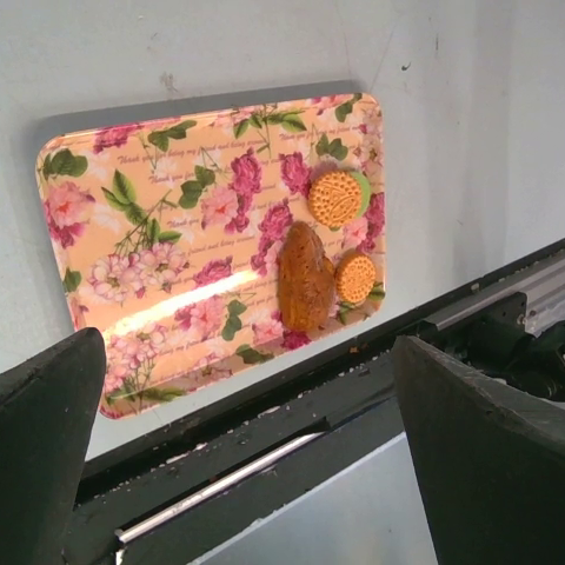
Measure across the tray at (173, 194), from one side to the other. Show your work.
Real size ≈ 21.3 cm
Edges: (202, 113), (253, 365)
Size in the image = √((253 − 202)² + (365 − 113)²) = 257 px
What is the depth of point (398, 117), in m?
0.481
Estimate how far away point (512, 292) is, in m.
0.655
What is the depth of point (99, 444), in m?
0.400
